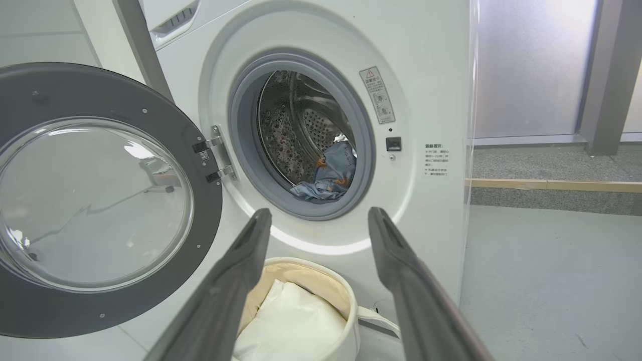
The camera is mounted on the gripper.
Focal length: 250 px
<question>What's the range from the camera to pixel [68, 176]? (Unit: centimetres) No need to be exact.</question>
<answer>39 centimetres</answer>
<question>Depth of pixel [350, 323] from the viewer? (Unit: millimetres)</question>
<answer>416 millimetres</answer>
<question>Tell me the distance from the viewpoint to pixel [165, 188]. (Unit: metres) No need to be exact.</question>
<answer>0.50 metres</answer>
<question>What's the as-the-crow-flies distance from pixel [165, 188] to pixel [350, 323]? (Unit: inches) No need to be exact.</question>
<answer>17 inches</answer>
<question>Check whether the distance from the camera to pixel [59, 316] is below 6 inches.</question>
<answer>No</answer>
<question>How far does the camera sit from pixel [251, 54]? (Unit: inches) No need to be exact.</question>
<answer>18 inches</answer>
